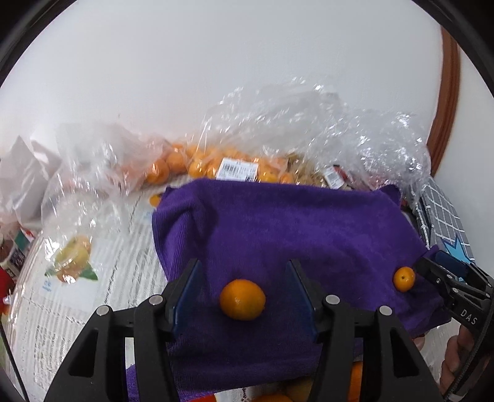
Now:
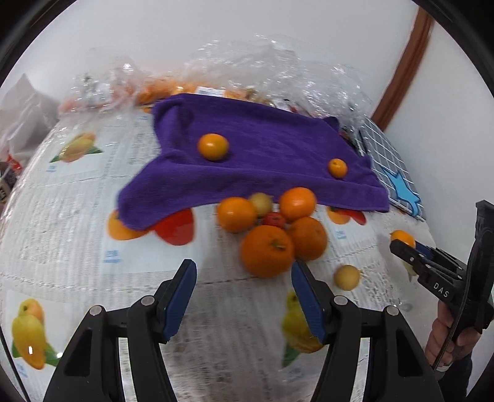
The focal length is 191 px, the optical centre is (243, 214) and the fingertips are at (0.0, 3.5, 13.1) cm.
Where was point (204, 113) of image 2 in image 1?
[230, 209]
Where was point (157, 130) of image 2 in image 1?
[161, 255]
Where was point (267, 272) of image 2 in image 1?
out of view
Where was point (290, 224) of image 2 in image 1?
out of view
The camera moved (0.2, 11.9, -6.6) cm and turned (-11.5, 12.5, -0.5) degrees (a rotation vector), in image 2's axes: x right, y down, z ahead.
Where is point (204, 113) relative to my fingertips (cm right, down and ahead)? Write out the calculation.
Same point in image 1: (230, 209)
Lens distortion: too large to triangulate
Depth ≈ 28.6 cm
Right of the camera ≈ -6.7 cm
Down from the camera ≈ -17.2 cm
Offset = (right, down, depth) − fingertips = (-6.7, -17.2, 28.6) − (0.0, 3.5, 13.1) = (-6.7, -20.7, 15.5) cm
Is that point where the fingertips would close? no
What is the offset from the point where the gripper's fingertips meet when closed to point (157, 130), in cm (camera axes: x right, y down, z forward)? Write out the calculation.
Same point in image 1: (161, 255)
Lens distortion: too large to triangulate
Depth ≈ 21.7 cm
Right of the camera ≈ -11.5 cm
Down from the camera ≈ -11.1 cm
Offset = (right, down, depth) − fingertips = (-11.5, -11.1, 21.7) − (0.0, 3.5, 13.1) = (-11.5, -14.6, 8.6) cm
Is that point where the fingertips would close? no
